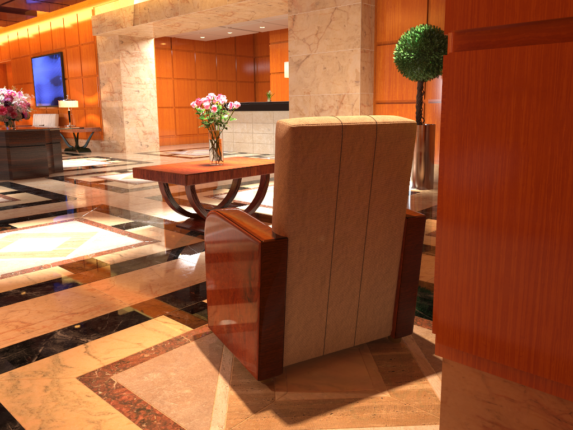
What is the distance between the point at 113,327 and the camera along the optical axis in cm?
231

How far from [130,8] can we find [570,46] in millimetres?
10724

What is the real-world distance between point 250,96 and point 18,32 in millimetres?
7328

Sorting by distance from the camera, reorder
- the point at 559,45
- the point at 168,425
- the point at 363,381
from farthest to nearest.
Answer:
the point at 363,381
the point at 168,425
the point at 559,45

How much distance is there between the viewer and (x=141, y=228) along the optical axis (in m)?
4.24

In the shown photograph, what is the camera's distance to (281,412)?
5.40 feet

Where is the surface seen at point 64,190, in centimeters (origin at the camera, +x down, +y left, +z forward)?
(-6, 284, 633)

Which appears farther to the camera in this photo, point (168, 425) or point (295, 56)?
point (295, 56)

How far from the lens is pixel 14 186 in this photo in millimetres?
6717

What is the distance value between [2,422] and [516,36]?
1.88 m

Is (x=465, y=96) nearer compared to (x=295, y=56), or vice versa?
(x=465, y=96)

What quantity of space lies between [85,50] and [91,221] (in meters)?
9.51

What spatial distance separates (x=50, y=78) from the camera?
45.9 ft

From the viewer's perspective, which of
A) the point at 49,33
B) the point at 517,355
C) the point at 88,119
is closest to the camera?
the point at 517,355

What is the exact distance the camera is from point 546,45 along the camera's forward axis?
1.05 meters

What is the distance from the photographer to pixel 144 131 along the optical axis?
482 inches

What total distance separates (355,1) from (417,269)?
218 inches

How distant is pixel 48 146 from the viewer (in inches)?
313

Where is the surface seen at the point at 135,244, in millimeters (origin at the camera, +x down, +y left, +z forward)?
(374, 1138, 3726)

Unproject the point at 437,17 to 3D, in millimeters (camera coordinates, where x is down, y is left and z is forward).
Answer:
(-2258, -1926, 6310)

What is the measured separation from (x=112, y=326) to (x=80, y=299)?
45 cm

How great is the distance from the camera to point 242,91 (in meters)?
16.0

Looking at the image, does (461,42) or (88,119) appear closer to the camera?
(461,42)
